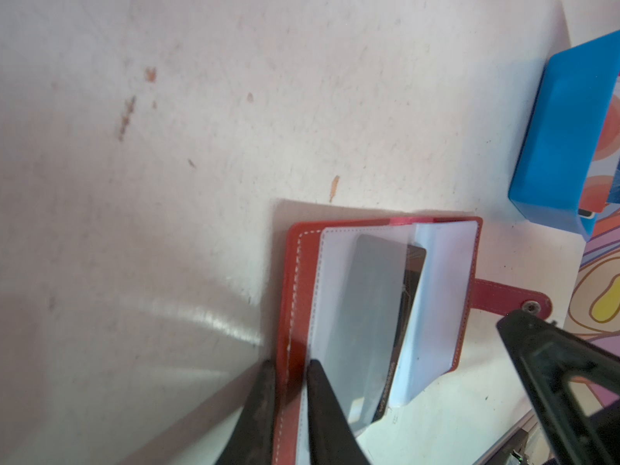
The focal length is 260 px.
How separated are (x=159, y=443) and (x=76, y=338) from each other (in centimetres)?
4.2

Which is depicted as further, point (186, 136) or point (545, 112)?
point (545, 112)

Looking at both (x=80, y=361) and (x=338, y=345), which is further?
(x=338, y=345)

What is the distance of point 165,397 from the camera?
0.075 metres

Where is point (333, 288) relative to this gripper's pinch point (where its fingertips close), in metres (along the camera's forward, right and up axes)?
(0.006, 0.016, 0.030)

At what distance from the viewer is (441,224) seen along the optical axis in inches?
5.73

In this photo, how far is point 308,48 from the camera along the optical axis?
81 mm

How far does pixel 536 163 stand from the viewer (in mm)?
206

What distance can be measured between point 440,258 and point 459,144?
0.061 m

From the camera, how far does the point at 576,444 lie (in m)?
0.109

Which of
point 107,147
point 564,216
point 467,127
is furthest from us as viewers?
point 564,216

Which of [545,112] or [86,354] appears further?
[545,112]

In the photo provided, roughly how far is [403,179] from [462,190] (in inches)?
2.52

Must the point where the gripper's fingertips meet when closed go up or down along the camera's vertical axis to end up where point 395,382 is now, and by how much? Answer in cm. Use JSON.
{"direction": "down", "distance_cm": 2.5}

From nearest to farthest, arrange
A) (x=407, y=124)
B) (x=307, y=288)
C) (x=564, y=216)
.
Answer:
1. (x=307, y=288)
2. (x=407, y=124)
3. (x=564, y=216)

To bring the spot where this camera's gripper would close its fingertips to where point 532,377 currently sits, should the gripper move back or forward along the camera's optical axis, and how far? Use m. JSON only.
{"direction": "forward", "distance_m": 0.025}

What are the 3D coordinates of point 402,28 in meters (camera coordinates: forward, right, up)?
(0.106, 0.036, 0.076)

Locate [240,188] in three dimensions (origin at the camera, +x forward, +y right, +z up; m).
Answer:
(0.076, -0.021, 0.012)

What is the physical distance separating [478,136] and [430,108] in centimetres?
6.1

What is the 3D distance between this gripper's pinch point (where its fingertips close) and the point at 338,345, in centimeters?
2.4

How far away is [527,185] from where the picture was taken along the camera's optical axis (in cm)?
20.9

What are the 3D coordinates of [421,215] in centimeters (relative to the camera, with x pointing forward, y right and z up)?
(14.0, 5.7, 0.8)

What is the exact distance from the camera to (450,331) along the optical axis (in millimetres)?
177

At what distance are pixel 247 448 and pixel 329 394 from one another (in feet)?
0.088

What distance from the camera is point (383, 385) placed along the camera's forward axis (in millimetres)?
135

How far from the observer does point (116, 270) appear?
0.199 ft

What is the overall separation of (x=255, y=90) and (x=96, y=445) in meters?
0.099
